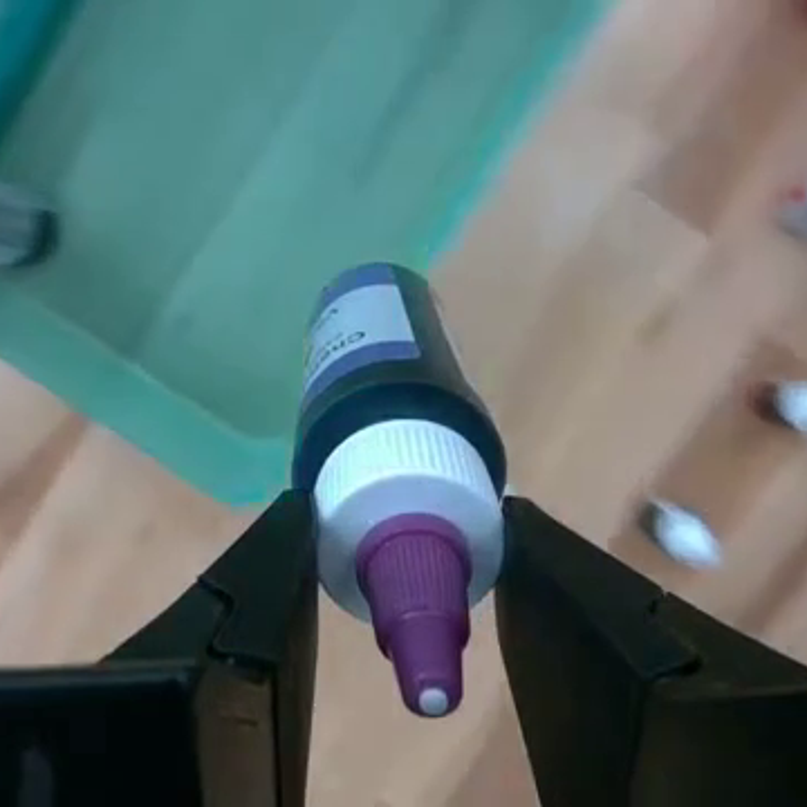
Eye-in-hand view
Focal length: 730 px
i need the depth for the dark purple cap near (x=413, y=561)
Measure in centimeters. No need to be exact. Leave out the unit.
9
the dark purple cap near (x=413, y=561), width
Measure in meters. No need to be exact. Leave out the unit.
0.01
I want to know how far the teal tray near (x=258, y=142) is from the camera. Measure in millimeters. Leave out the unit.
305
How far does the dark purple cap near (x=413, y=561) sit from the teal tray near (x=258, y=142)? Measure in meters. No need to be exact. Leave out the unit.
0.26
